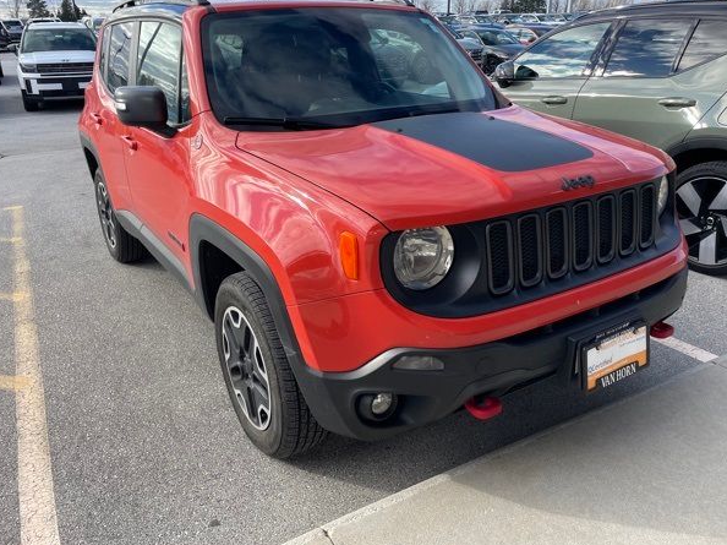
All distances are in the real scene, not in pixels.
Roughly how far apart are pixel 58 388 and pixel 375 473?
1.79 m

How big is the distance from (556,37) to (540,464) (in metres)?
4.30

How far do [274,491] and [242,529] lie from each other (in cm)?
23

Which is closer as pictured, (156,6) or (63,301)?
(156,6)

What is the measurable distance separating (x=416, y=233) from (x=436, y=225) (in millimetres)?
84

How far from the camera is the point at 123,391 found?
338 centimetres

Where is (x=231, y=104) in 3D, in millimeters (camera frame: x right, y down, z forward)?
(-601, -766, 2986)

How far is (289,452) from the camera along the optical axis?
2633mm

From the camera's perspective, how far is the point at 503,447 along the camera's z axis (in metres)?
2.79

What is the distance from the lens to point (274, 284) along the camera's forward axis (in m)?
2.30

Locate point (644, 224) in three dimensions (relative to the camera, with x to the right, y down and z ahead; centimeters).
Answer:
(114, -19, 268)

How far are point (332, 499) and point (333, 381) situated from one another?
0.66 m

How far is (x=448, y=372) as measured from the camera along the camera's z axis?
2.12m

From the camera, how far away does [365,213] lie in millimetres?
2061

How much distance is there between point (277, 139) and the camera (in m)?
2.79

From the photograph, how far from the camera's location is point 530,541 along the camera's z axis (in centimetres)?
228

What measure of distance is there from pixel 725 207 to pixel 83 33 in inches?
583

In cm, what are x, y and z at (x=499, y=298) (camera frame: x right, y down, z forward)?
(46, 9, 222)

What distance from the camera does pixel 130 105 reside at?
2.99 meters

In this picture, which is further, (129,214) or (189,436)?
(129,214)

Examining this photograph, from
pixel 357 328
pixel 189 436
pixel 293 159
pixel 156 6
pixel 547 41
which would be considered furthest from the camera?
pixel 547 41

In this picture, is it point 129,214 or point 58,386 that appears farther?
point 129,214

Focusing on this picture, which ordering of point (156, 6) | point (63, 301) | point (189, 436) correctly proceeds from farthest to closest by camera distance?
point (63, 301), point (156, 6), point (189, 436)
